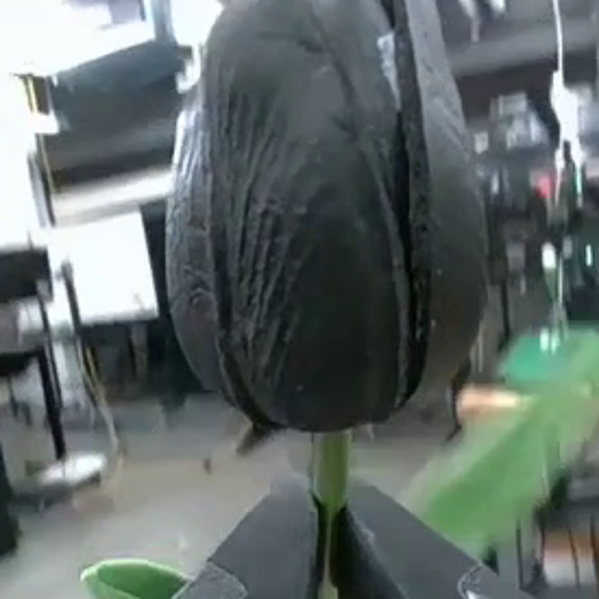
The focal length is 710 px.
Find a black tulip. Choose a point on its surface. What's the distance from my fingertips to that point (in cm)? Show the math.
Where the fingertips would meet: at (325, 511), depth ≈ 11.0 cm
Black tulip: at (319, 208), depth ≈ 7.7 cm
Forward = object depth − fingertip depth = 7.7 − 11.0 = -3.3 cm
Right of the fingertips ≈ -0.4 cm
Down from the fingertips ≈ -3.9 cm
Distance = √(forward² + right² + down²) = √((-3.3)² + (-0.4)² + (-3.9)²) = 5.1 cm
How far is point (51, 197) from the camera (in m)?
5.016
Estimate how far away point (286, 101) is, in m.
0.076
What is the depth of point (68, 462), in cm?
428.0
